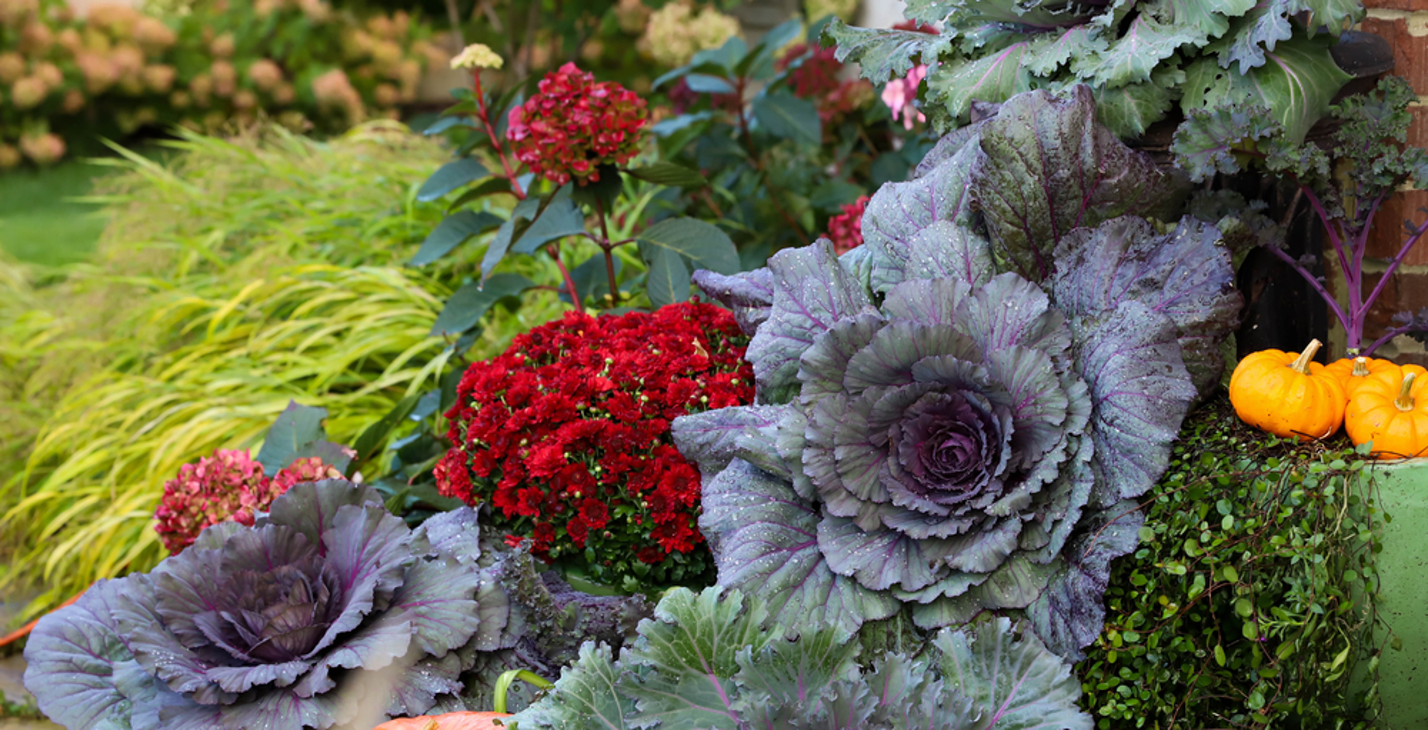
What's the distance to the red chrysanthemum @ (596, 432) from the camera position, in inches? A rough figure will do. Roughly 35 inches from the viewpoint.
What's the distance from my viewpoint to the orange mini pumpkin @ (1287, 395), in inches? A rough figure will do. 28 inches from the camera.
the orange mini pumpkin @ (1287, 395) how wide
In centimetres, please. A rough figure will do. 7 centimetres or so.
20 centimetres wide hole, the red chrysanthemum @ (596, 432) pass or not no
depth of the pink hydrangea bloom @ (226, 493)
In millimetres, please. It's about 974 millimetres away.
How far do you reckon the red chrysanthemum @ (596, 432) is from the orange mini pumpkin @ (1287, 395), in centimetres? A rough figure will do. Close to 47 centimetres.
